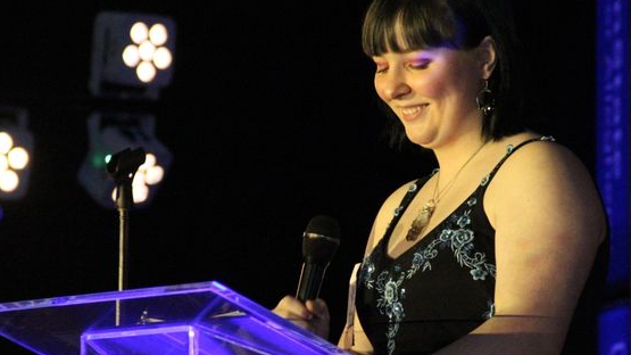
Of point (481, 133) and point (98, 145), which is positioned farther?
point (98, 145)

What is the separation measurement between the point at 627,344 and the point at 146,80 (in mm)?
2889

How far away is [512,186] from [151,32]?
22.0 ft

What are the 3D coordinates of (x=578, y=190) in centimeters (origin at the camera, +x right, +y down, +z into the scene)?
(38, 2, 385)

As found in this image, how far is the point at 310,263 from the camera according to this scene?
13.1ft

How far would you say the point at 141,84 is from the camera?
10550mm

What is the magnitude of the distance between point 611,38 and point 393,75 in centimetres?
456

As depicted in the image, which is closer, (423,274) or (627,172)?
(423,274)

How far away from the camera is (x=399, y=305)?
4084 millimetres

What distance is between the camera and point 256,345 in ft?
9.69

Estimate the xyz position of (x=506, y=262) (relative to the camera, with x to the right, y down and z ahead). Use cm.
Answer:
(27, 12, 376)

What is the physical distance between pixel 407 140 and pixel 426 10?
92 centimetres

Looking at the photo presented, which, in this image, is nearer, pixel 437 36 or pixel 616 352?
pixel 437 36

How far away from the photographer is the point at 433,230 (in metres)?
4.15

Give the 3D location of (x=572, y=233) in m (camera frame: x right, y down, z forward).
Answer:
(0.36, 0.08, 3.76)

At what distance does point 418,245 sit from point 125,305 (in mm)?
1334

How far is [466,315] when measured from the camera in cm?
390

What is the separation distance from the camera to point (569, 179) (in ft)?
12.7

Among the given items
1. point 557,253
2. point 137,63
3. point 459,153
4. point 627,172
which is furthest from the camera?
point 137,63

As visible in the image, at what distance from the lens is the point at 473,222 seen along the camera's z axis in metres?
4.02

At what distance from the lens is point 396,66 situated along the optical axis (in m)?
4.36

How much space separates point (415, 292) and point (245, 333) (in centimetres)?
116

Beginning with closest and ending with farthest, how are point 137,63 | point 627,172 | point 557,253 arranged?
point 557,253
point 627,172
point 137,63
